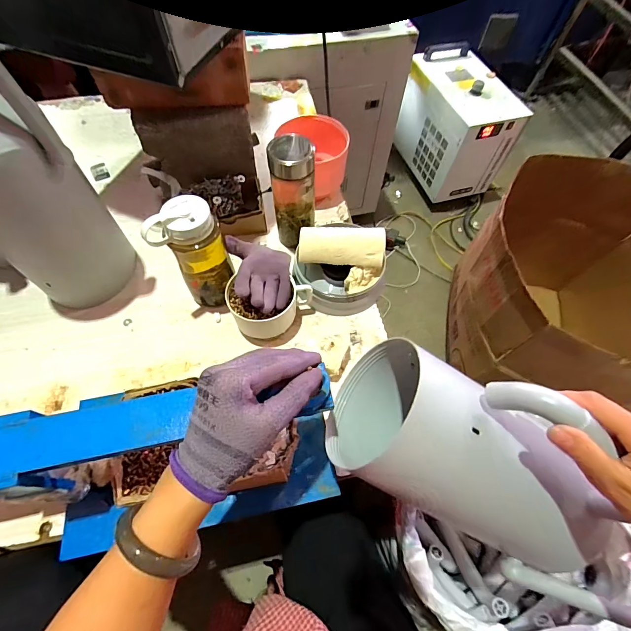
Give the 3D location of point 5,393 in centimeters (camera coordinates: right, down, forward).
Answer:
(-47.6, 12.0, 52.4)

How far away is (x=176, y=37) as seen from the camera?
40.8 cm

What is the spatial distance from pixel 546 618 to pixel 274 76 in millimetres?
1289

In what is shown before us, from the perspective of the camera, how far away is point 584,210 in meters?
1.212

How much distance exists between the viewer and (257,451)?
0.264 meters

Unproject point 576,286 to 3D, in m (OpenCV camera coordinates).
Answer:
(1.036, -0.116, 1.354)

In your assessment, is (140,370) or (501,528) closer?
(501,528)

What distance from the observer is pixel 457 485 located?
0.316 metres

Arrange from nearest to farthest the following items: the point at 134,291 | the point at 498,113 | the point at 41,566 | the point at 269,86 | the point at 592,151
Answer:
1. the point at 41,566
2. the point at 134,291
3. the point at 269,86
4. the point at 498,113
5. the point at 592,151

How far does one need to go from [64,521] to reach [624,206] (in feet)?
5.089

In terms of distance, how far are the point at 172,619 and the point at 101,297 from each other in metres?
0.867

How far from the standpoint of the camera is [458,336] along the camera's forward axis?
110.6cm

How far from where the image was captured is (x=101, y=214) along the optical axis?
1.713ft

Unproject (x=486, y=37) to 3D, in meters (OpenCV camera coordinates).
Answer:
(0.922, -1.498, 1.837)

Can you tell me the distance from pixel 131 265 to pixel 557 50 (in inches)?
106.56

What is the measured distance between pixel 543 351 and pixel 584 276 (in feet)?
2.487

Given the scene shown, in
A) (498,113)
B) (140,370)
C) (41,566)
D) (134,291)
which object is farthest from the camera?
(498,113)

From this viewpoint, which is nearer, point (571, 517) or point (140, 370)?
point (571, 517)

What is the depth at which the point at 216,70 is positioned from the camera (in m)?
0.523

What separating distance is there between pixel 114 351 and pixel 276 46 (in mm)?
873

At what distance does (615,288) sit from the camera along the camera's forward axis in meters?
1.186

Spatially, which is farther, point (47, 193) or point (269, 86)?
point (269, 86)

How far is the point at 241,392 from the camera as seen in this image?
25.7 cm
